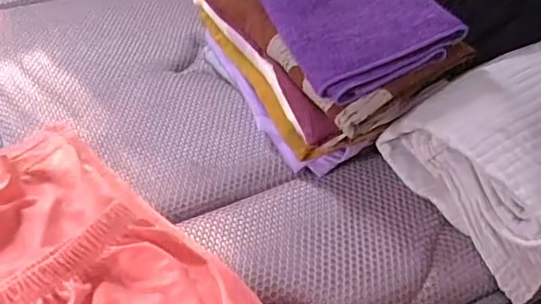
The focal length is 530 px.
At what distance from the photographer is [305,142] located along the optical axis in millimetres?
484

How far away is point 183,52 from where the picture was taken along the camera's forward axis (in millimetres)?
658

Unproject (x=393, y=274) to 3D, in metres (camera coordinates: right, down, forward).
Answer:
(0.102, 0.101, 0.438)

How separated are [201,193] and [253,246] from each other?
0.270ft

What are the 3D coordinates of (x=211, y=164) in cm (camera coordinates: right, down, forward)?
(-5.7, 1.2, 52.7)

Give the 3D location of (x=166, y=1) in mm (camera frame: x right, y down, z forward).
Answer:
(-138, -202, 720)

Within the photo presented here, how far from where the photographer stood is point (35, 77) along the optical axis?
0.611m

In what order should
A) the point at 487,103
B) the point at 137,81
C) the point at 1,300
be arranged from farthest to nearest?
the point at 137,81 → the point at 487,103 → the point at 1,300

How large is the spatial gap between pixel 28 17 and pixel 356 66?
472 mm

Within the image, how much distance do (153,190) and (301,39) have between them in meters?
0.193

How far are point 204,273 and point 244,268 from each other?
0.034m

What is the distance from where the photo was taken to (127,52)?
2.153 ft

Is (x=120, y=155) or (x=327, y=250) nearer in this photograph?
(x=327, y=250)

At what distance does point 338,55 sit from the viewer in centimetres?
44.2

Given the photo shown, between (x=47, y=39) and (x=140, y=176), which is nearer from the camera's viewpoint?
(x=140, y=176)

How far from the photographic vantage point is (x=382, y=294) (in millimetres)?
427

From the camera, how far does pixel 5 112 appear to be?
1.892ft

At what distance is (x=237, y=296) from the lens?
40.9 cm

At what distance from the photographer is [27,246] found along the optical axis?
1.462 feet

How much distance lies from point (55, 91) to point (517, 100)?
467 mm

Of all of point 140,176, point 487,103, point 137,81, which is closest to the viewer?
point 487,103

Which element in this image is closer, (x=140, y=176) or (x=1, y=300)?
(x=1, y=300)

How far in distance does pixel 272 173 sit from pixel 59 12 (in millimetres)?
391
